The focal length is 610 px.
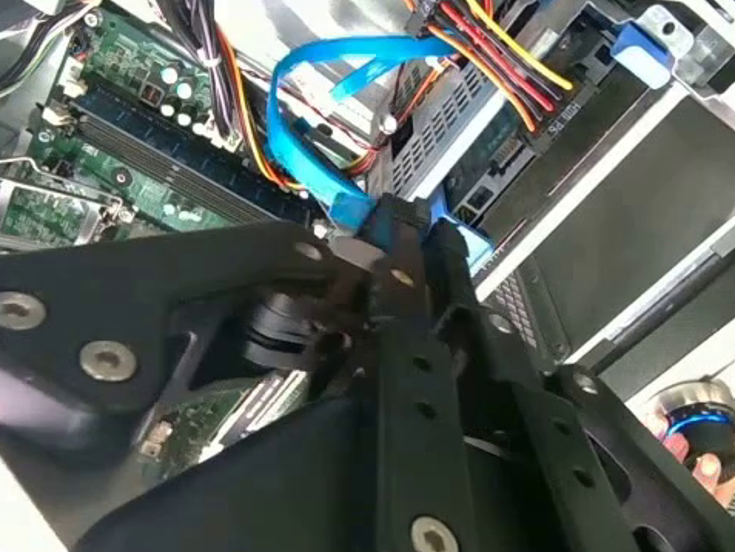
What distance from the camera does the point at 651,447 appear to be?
0.104m

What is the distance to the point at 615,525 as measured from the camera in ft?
0.252

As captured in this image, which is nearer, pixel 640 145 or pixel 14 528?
pixel 14 528

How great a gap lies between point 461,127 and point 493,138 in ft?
0.036

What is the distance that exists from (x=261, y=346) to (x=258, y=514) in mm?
43

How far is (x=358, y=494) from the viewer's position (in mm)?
70

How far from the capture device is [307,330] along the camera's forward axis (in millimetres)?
108

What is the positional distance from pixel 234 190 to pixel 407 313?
0.230 metres

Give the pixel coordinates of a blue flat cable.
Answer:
(287, 145)

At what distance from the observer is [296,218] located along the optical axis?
335 millimetres

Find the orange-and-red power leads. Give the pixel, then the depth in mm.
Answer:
(492, 51), 170 mm

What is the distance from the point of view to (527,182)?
19.5cm

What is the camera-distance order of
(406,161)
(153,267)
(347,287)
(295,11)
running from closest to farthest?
(153,267) < (347,287) < (406,161) < (295,11)

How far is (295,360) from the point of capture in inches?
4.28

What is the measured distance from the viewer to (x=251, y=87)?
0.268 m

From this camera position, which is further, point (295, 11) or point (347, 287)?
point (295, 11)

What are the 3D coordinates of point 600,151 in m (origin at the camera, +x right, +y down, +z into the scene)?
(0.072, -0.038, 0.188)

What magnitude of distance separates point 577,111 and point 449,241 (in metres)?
0.059

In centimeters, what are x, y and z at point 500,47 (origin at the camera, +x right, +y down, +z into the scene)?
(3.7, -6.4, 16.9)
